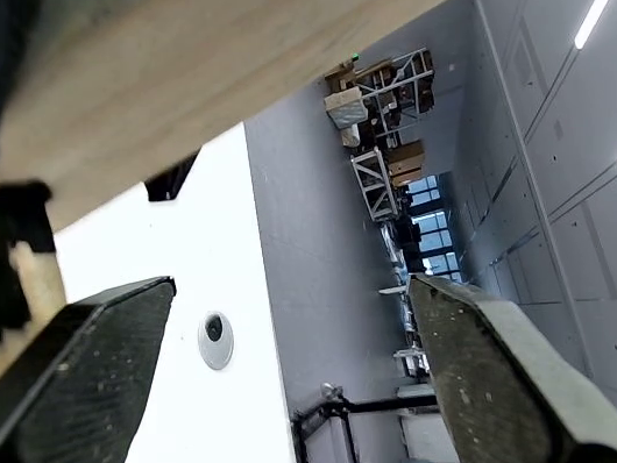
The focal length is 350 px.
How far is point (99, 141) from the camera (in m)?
0.085
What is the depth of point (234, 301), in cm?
36.7
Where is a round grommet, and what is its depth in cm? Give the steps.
Location: (215, 332)
Opposite edges: (215, 312), (215, 369)
Span in the image = 369 - 312 = 57 px
Actual span: about 5.2 cm
Distance from the camera = focal length * actual span / span in the image = 350 * 5.2 / 57 = 31.9 cm
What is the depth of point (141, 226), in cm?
27.5
